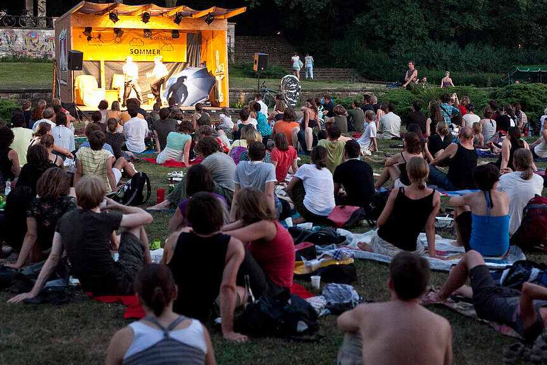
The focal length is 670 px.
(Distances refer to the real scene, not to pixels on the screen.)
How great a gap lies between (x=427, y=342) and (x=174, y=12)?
17.8 m

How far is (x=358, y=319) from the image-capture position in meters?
2.86

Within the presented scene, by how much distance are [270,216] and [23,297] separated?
1.85 meters

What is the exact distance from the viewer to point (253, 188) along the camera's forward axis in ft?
14.5

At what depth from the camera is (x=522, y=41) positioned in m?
33.2

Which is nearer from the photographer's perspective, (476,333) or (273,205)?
(476,333)

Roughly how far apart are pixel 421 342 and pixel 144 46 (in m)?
19.5

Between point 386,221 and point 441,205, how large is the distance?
287 cm

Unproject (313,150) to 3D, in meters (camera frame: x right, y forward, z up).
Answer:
(0.43, 7.14, 0.34)

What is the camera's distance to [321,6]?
3238 centimetres

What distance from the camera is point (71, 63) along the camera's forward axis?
18278 millimetres

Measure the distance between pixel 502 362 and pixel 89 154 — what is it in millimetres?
5297

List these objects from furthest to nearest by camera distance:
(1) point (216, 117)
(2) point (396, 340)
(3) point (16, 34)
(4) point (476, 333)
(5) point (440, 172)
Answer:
(3) point (16, 34)
(1) point (216, 117)
(5) point (440, 172)
(4) point (476, 333)
(2) point (396, 340)

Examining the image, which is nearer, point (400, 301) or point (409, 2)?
point (400, 301)

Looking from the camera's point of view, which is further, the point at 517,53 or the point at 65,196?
the point at 517,53

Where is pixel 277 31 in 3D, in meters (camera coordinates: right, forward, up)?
(0.23, 37.34, 8.42)

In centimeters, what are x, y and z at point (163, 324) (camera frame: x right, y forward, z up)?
(-43, 263, -55)

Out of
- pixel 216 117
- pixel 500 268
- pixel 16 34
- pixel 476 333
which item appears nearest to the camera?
pixel 476 333

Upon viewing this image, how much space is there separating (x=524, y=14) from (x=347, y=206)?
93.0 feet

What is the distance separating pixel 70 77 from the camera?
62.0 ft

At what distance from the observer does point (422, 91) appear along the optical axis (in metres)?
19.3

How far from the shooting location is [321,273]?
5234mm

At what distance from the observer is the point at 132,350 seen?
2.58 meters
